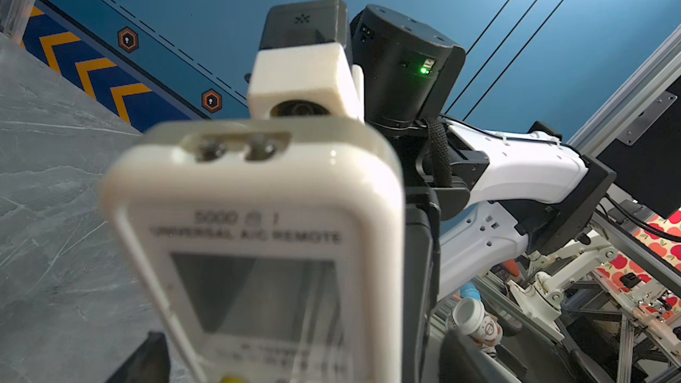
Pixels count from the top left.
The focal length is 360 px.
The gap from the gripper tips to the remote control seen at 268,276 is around 45 mm.
